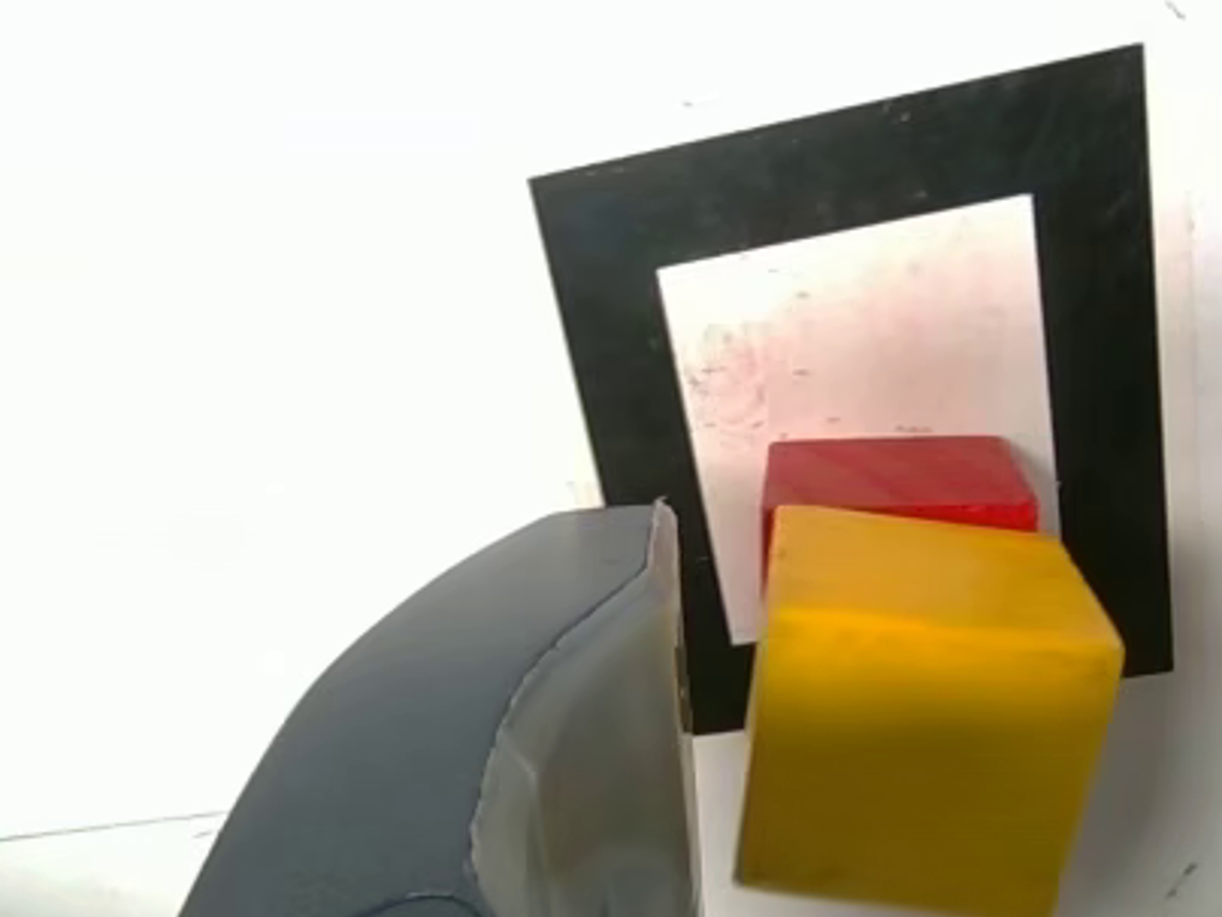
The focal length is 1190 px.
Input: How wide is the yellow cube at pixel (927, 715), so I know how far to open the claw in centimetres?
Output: 4.0 cm.
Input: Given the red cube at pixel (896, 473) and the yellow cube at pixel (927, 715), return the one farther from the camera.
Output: The red cube.
